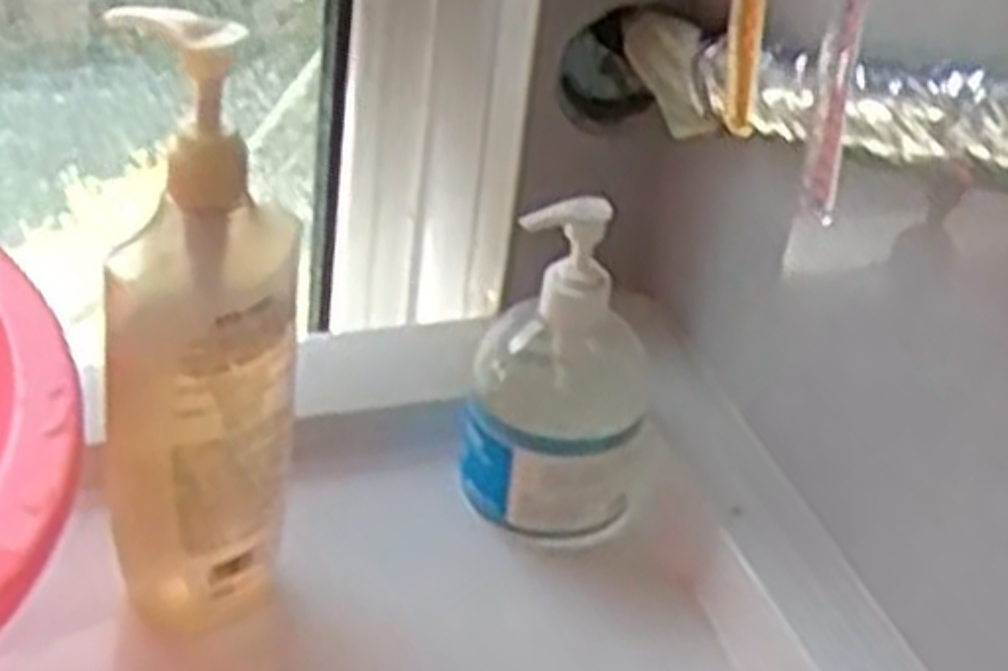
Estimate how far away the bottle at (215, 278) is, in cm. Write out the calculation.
Edge pixels: (200, 13), (200, 620)
Actual size: about 24.7 cm
Apparent size = 620 - 13 = 607 px
Focal length: about 1560 px
Distance from the camera = focal length * actual size / apparent size = 1560 * 24.7 / 607 = 63.5 cm
